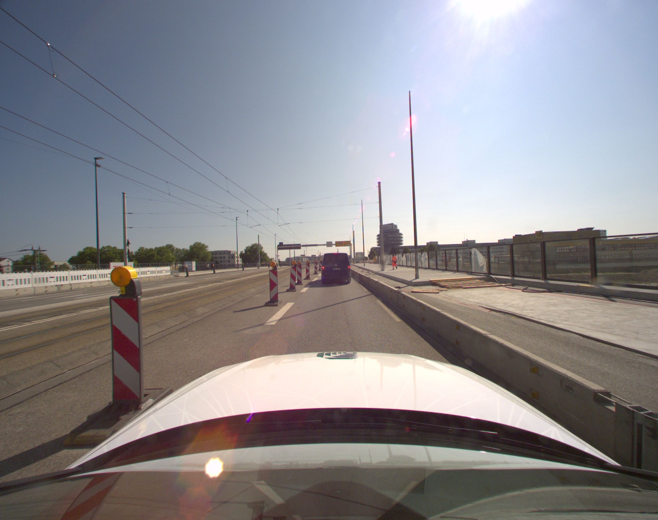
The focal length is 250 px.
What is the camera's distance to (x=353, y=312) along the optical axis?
6.98 meters

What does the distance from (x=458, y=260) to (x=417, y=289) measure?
369 inches

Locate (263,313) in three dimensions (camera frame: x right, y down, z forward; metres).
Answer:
(-2.01, 1.56, 7.03)

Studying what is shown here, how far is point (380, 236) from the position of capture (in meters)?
27.1

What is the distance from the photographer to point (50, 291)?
16.7 metres

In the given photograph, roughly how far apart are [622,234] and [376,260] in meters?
50.0

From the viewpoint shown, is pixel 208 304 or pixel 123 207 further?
pixel 123 207

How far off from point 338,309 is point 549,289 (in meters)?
9.47

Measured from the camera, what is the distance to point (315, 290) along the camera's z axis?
40.6ft

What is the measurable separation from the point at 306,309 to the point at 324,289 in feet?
17.1

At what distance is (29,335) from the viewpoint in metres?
4.96

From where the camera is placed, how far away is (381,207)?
2715 centimetres

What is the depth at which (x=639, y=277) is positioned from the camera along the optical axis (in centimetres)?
7986

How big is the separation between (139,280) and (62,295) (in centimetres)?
932

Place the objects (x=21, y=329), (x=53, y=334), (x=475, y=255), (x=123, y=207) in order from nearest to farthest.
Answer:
(x=53, y=334), (x=21, y=329), (x=475, y=255), (x=123, y=207)

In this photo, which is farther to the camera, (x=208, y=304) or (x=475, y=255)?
(x=475, y=255)

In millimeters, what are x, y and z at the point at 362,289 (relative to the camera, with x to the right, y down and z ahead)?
(1473, 1535, 12511)

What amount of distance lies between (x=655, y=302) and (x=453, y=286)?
6.27 m

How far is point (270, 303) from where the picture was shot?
8.33 meters

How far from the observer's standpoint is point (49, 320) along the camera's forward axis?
6.17m

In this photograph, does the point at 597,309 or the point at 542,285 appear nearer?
the point at 597,309

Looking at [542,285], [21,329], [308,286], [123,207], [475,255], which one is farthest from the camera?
[123,207]

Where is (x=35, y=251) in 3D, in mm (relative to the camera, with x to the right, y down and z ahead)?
(-46304, -1106, 38246)
